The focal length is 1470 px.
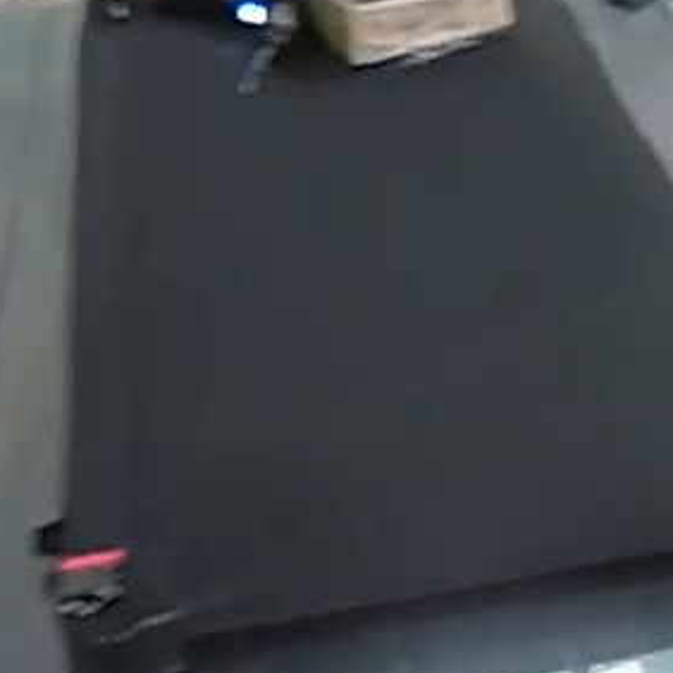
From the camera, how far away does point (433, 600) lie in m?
0.884

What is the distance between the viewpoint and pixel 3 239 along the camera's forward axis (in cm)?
148.3

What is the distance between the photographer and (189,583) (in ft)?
2.850

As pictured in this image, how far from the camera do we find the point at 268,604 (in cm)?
85.1

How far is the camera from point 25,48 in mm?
1822

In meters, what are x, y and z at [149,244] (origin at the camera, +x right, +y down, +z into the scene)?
(-0.133, -0.065, 1.080)

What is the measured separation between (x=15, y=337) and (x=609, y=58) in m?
0.779

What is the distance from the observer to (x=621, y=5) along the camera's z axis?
1.786 meters

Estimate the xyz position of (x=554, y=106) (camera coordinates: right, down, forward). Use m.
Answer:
(0.201, -0.212, 1.357)

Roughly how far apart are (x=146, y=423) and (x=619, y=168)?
0.492 m

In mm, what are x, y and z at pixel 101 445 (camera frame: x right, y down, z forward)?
(-149, 70, 956)

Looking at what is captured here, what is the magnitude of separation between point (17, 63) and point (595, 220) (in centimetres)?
89.4

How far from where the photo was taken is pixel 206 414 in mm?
980

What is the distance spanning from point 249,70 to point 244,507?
65.4 centimetres

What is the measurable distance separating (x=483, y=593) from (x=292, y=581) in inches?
4.68

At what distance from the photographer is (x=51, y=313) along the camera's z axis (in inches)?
52.20

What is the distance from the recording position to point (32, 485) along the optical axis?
109.9cm
